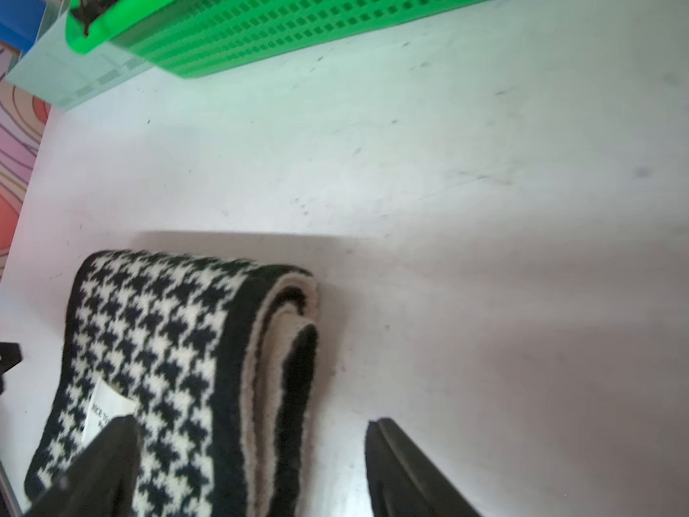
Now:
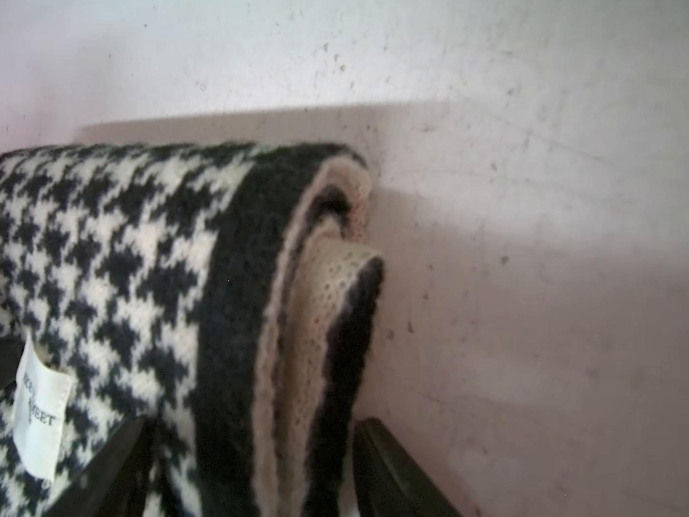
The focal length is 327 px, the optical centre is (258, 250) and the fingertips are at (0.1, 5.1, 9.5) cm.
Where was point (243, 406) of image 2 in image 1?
[240, 402]
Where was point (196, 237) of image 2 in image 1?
[217, 313]
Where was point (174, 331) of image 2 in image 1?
[203, 363]
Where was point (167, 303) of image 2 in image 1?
[200, 348]
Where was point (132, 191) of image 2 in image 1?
[183, 287]
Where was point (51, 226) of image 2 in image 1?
[130, 305]
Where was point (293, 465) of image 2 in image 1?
[266, 443]
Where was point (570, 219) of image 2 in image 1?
[415, 305]
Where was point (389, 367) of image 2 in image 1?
[332, 392]
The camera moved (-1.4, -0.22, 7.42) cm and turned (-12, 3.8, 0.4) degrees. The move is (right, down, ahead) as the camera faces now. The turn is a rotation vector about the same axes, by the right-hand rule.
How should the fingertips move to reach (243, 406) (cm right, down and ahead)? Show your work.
In image 1: (240, 402)
Lens distortion: small, but non-square pixels can throw off triangulation
Depth ~ 7.4 cm
Right of the camera ~ -0.3 cm
Down from the camera ~ 3.3 cm
From the fingertips = (right, down, depth) - fingertips = (-0.3, 3.3, 7.4) - (0.1, 5.1, 9.5) = (-0.4, -1.8, -2.1) cm
If I closed now, would that point be between the fingertips? no
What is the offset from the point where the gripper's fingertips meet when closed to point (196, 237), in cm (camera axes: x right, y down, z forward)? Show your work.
In image 1: (217, 313)
Lens distortion: small
Corrected for the turn = (217, 313) rotated by (12, -3.8, -0.4) degrees = (196, 244)
Parallax in y = 244 - 237 = 7 px, too small to triangulate
Depth ~ 8.5 cm
Right of the camera = (x - centre x) * depth / focal length = (196 - 258) * 8.5 / 327 = -1.6 cm
Down from the camera = (y - centre y) * depth / focal length = (237 - 250) * 8.5 / 327 = -0.3 cm
From the fingertips = (right, down, depth) - fingertips = (-1.6, -0.3, 8.5) - (0.1, 5.1, 9.5) = (-1.7, -5.4, -1.0) cm
If I closed now, would that point be between the fingertips? no
